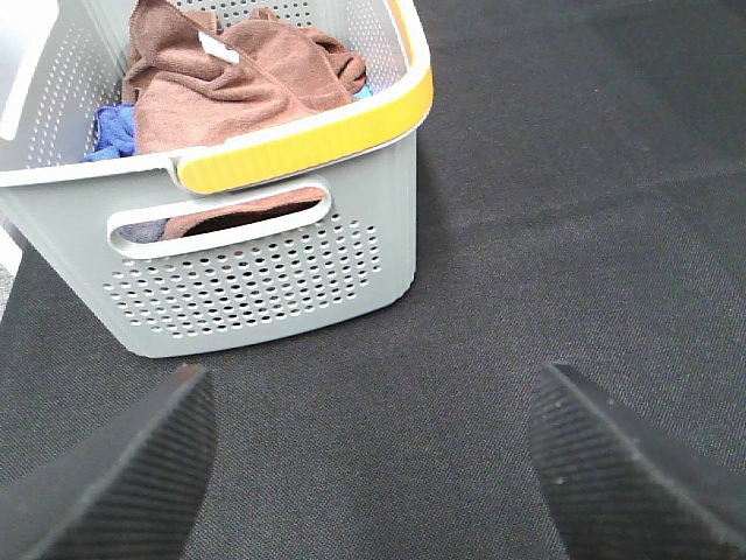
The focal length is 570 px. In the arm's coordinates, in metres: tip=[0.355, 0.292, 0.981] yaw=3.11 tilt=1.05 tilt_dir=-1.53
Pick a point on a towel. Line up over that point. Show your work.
Towel: at (195, 98)
Where the gripper would land: below the image
Gap right in the image ≈ -0.162 m
Gap up in the image ≈ 0.355 m
Image right, in the arm's axes = (cos(yaw), sin(yaw)) = (cos(3.11), sin(3.11)) = (-1.000, 0.032)
Image up, in the arm's axes = (-sin(yaw), cos(yaw)) = (-0.032, -1.000)
Move = gap right × image right + gap up × image up = -0.162 × (-1.000, 0.032) + 0.355 × (-0.032, -1.000) = (0.151, -0.360) m
Goal = tip + move = (0.355, 0.292) + (0.151, -0.360) = (0.506, -0.068) m
Length of the move = √(0.151² + (-0.360)²) = 0.390 m
Lined up before the move (within 0.02 m)? 0.390 ≥ 0.02, so no
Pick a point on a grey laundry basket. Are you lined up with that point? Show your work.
Grey laundry basket: at (317, 267)
Where the gripper would land: below the image
Gap right in the image ≈ -0.050 m
Gap up in the image ≈ 0.175 m
Image right, in the arm's axes = (cos(yaw), sin(yaw)) = (cos(3.11), sin(3.11)) = (-1.000, 0.032)
Image up, in the arm's axes = (-sin(yaw), cos(yaw)) = (-0.032, -1.000)
Move = gap right × image right + gap up × image up = -0.050 × (-1.000, 0.032) + 0.175 × (-0.032, -1.000) = (0.044, -0.177) m
Goal = tip + move = (0.355, 0.292) + (0.044, -0.177) = (0.399, 0.115) m
Length of the move = √(0.044² + (-0.177)²) = 0.182 m
Lined up (within 0.02 m)? 0.182 ≥ 0.02, so no
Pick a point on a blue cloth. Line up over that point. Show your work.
Blue cloth: at (114, 121)
Where the gripper would land: below the image
Gap right in the image ≈ -0.230 m
Gap up in the image ≈ 0.340 m
Image right, in the arm's axes = (cos(yaw), sin(yaw)) = (cos(3.11), sin(3.11)) = (-1.000, 0.032)
Image up, in the arm's axes = (-sin(yaw), cos(yaw)) = (-0.032, -1.000)
Move = gap right × image right + gap up × image up = -0.230 × (-1.000, 0.032) + 0.340 × (-0.032, -1.000) = (0.219, -0.347) m
Goal = tip + move = (0.355, 0.292) + (0.219, -0.347) = (0.574, -0.055) m
Length of the move = √(0.219² + (-0.347)²) = 0.410 m
Lined up before the move (within 0.02 m)? 0.410 ≥ 0.02, so no
